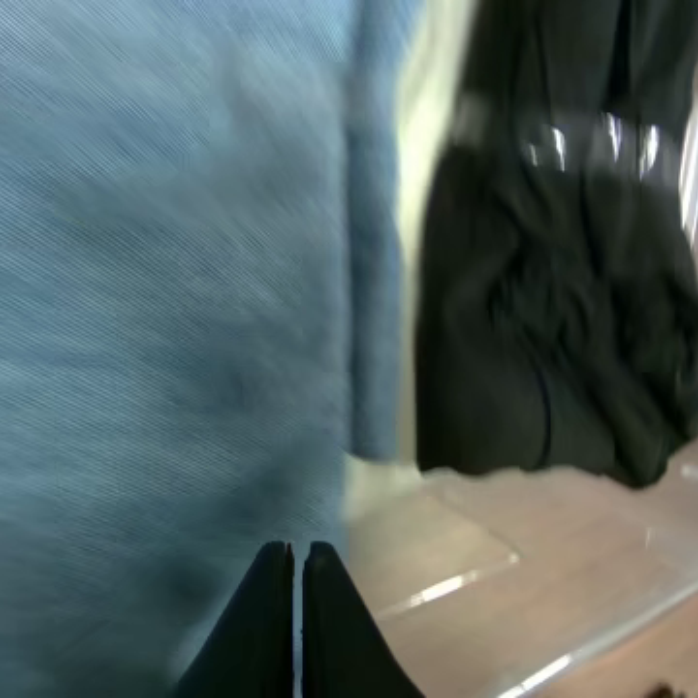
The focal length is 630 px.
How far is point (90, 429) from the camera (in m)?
0.113
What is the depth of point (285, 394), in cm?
14.1
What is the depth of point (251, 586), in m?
0.077
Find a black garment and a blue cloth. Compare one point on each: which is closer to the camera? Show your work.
Black garment: pixel (571, 336), depth ≈ 18.5 cm
Blue cloth: pixel (41, 239), depth ≈ 10.5 cm
Compare the depths: 10.5 < 18.5
Closer: blue cloth
